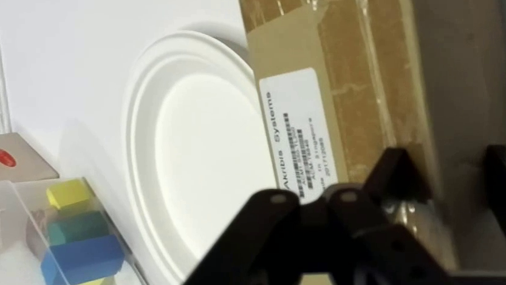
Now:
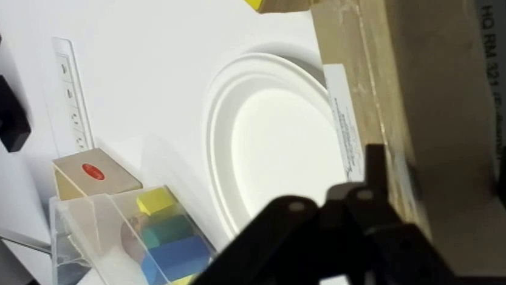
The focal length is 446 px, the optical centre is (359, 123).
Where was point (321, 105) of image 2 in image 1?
[251, 94]
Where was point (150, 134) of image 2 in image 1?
[71, 120]
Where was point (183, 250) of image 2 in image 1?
[93, 250]
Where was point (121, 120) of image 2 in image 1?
[41, 103]
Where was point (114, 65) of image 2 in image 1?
[38, 42]
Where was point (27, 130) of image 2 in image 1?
out of view
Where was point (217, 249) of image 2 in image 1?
[132, 250]
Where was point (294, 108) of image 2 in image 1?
[222, 99]
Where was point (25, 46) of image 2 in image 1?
out of view
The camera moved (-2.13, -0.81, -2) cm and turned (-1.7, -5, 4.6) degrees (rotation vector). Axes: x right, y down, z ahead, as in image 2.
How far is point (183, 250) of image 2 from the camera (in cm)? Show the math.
Same point in image 1: (93, 250)
Lens distortion: small
Corrected for the turn = (93, 250) rotated by (1.7, 5, -4.6) degrees = (155, 249)
Parallax in x = 155 - 183 = -28 px
Pixels from centre = 155 - 359 = -204 px
Depth = (focal length × move right - pixels from centre × move ahead) / parallax = (446 × (-2.13) - (-204) × (-2)) / (-28) = (-949.98 - 408) / (-28) = -1357.98 / (-28) = 48.5 cm
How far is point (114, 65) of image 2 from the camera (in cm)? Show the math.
Same point in image 1: (38, 42)
Lens distortion: small
Corrected for the turn = (38, 42) rotated by (1.7, 5, -4.6) degrees = (87, 56)
Parallax in x = 87 - 114 = -27 px
Pixels from centre = 87 - 359 = -272 px
Depth = (focal length × move right - pixels from centre × move ahead) / parallax = (446 × (-2.13) - (-272) × (-2)) / (-27) = (-949.98 - 544) / (-27) = -1493.98 / (-27) = 55.3 cm
